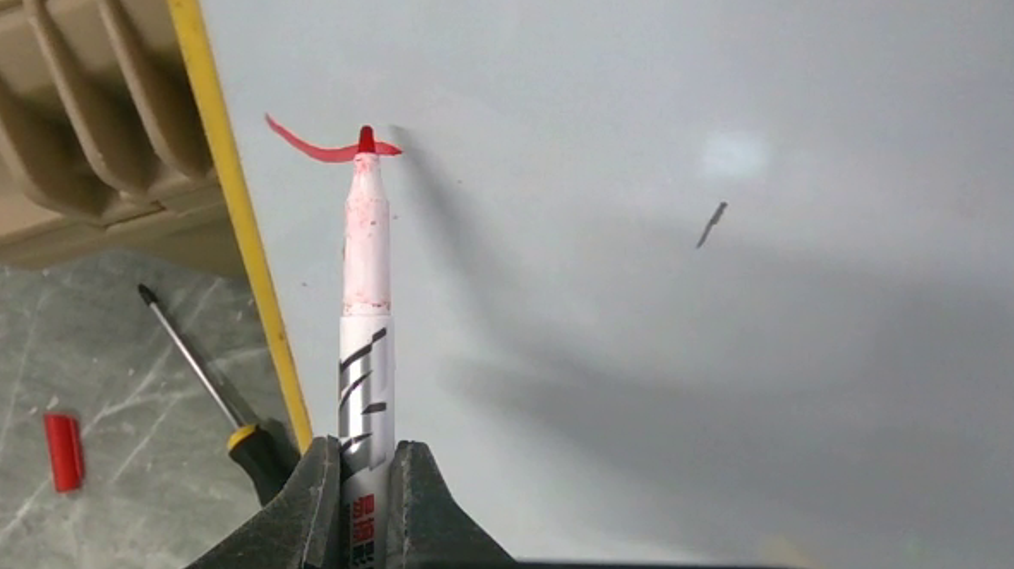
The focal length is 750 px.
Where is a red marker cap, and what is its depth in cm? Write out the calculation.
Location: (64, 431)
Opposite edges: (59, 413), (71, 489)
Size in the image = sqrt((71 - 59)**2 + (489 - 413)**2) = 77 px
True size ~ 4.1 cm
Depth = focal length * true size / size in the image = 750 * 4.1 / 77 = 39.9 cm
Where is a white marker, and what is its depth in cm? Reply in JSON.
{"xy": [366, 360], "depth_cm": 13.1}
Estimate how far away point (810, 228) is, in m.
0.13
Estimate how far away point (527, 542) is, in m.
0.25
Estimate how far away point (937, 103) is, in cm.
10.7
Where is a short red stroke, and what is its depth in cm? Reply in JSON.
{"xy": [326, 155], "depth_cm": 15.2}
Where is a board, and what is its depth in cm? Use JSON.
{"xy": [810, 395], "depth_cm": 16.1}
